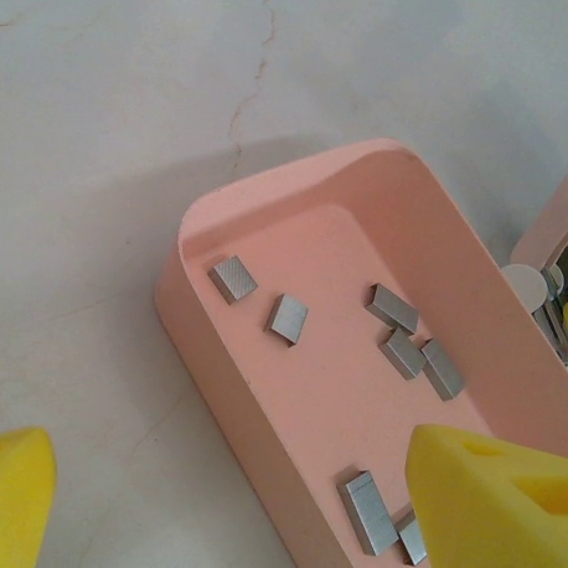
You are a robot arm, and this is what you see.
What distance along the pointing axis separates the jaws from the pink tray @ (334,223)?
Something like 15.0 centimetres.
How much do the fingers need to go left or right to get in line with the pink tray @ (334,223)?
Close to 5.0 centimetres right.
